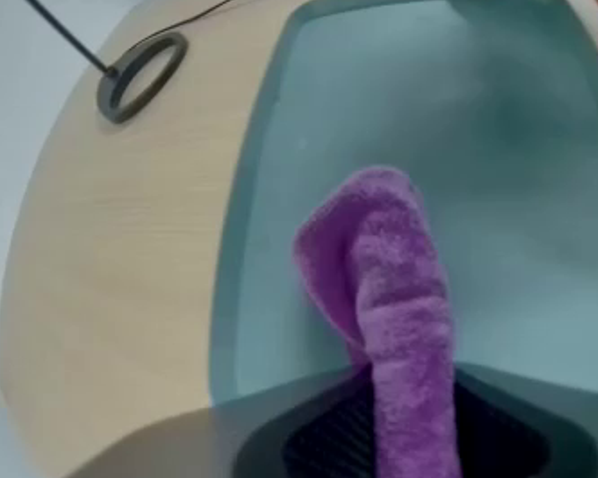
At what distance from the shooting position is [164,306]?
0.626 feet

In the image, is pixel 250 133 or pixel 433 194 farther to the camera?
pixel 250 133

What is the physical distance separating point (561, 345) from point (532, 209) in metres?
0.068

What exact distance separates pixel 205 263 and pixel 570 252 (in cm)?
20.9

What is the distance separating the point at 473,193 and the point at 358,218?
0.211ft

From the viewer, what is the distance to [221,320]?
0.163m

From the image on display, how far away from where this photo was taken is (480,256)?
106 millimetres

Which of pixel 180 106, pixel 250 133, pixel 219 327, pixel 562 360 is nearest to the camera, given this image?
pixel 562 360

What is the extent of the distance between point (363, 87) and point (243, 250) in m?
0.132

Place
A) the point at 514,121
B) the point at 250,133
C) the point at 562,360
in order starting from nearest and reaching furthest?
the point at 562,360, the point at 514,121, the point at 250,133

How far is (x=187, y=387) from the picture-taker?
164mm

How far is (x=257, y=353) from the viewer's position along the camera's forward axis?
147 millimetres

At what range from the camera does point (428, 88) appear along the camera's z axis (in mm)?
142

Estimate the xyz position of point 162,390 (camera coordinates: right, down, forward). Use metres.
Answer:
(-0.097, 0.100, 0.175)

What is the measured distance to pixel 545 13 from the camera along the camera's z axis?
0.370ft

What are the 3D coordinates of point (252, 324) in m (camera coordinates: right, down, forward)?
(-0.027, 0.047, 0.153)

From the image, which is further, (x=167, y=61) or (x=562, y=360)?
(x=167, y=61)

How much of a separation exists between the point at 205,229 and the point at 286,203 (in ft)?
0.208

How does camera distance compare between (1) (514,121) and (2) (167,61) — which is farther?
(2) (167,61)

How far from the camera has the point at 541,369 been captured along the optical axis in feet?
0.261

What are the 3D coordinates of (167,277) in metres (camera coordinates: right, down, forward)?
(-0.094, 0.027, 0.196)

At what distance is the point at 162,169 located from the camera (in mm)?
239

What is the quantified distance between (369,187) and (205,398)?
153 millimetres
